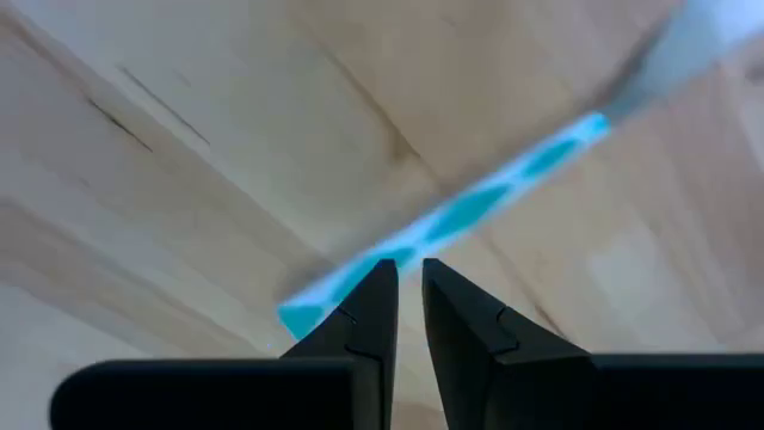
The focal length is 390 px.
How far does the TCP still need to travel forward to reach the level of the slim teal-patterned utensil at (712, 24), in millimetres? Use a full sentence.
Along where the gripper points, the separation between its tips and the slim teal-patterned utensil at (712, 24) is 31mm.
am i left of the slim teal-patterned utensil at (712, 24)
Write 1 for yes and 0 for no.
1
I'd like to know the vertical offset, gripper frame, from my fingers' line to the slim teal-patterned utensil at (712, 24). (Unit: millimetres) Use a full sentence.
To bring the jaws onto the slim teal-patterned utensil at (712, 24) vertically in the wrist view, the gripper should travel 68mm up.
